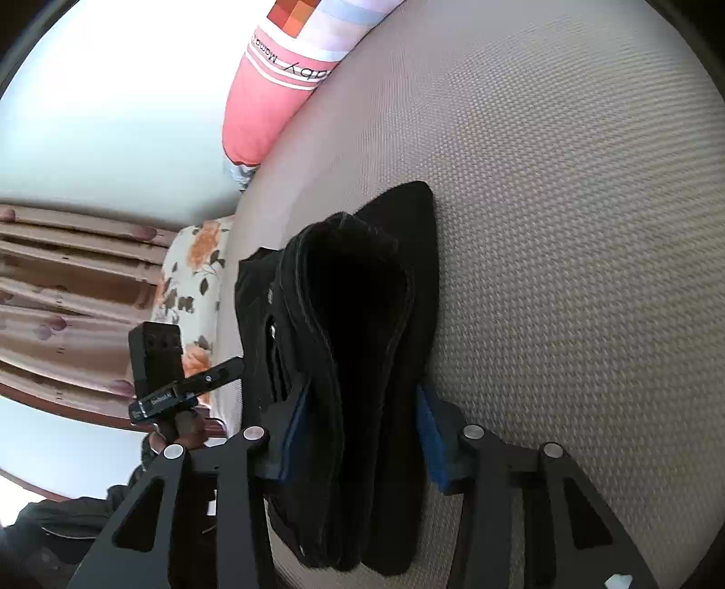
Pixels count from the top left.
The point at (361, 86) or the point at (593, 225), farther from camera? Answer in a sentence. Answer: Of the pair the point at (361, 86) and the point at (593, 225), the one farther out is the point at (361, 86).
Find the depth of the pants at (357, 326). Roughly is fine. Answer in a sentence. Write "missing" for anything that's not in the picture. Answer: The pants at (357, 326) is at a depth of 12 centimeters.
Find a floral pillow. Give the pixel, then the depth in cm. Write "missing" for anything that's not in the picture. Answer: (195, 271), 78 centimeters
